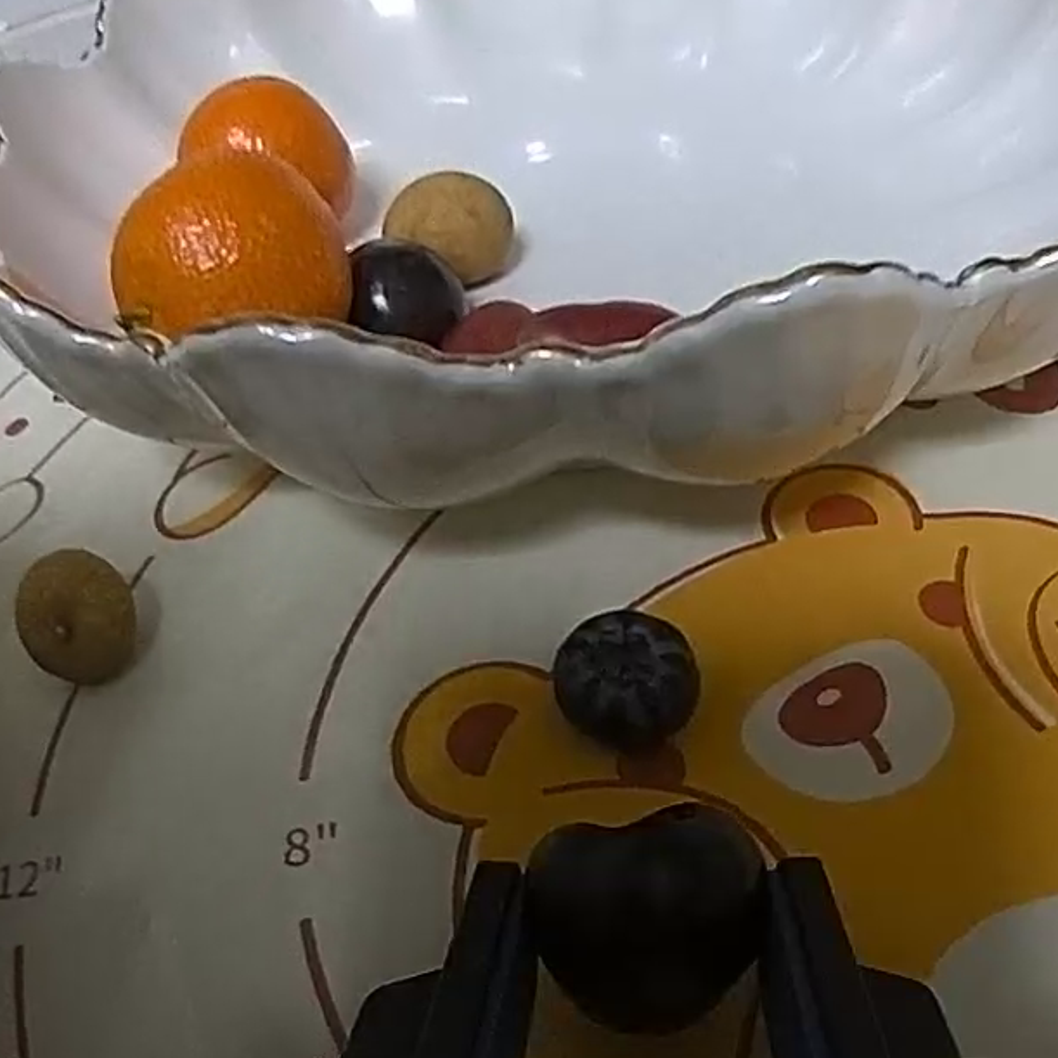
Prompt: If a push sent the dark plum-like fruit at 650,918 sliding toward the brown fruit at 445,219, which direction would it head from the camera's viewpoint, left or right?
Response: left

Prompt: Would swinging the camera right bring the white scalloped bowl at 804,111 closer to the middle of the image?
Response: yes

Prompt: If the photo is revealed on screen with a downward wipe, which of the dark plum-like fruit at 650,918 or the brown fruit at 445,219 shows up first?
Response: the brown fruit

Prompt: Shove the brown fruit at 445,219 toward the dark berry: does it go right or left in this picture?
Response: right

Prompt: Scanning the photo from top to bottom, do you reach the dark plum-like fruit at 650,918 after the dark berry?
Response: yes

